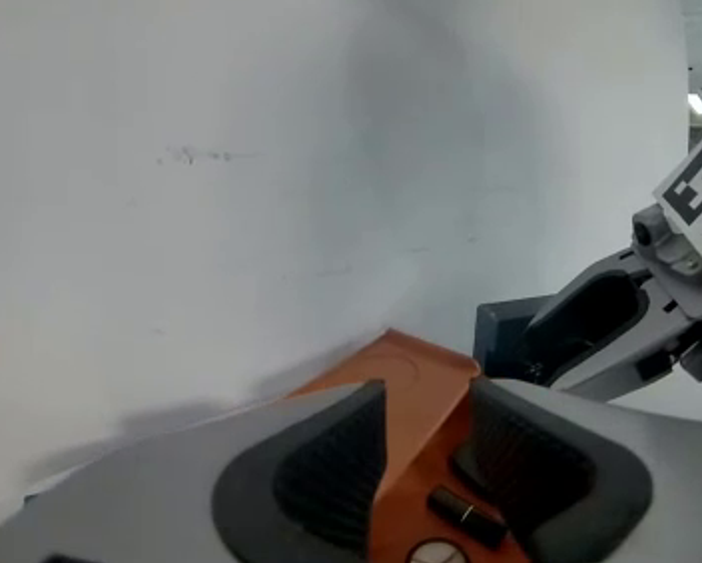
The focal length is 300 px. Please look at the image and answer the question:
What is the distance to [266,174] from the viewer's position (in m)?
0.331

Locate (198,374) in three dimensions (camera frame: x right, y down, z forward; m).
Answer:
(-0.194, 0.118, 0.376)

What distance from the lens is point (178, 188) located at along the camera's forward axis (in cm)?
30.6

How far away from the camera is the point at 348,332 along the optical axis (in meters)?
0.431

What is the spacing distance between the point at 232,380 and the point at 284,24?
43.6 centimetres

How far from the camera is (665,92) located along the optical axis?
23.43 inches

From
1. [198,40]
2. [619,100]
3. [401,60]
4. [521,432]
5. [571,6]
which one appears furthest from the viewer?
[619,100]

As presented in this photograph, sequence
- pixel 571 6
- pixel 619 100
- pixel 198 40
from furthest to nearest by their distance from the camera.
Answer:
pixel 619 100
pixel 571 6
pixel 198 40

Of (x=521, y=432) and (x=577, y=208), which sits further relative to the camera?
(x=577, y=208)

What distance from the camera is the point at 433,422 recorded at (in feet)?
0.887

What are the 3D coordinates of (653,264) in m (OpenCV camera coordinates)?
(0.193, -0.004, 0.135)

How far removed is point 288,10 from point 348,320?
39.8cm

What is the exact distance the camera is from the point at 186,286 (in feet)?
1.119

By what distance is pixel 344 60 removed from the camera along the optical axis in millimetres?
310

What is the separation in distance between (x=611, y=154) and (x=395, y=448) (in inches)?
32.61

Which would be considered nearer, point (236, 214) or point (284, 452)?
point (284, 452)

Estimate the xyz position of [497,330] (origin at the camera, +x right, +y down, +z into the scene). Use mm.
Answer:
(163, 59, 314)

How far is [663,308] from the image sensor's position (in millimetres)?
114

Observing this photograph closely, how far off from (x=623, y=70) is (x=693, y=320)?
0.896 meters

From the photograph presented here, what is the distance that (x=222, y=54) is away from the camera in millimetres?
271

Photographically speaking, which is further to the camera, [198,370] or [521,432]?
[198,370]

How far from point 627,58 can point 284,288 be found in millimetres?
1047

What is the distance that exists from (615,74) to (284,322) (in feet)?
3.129
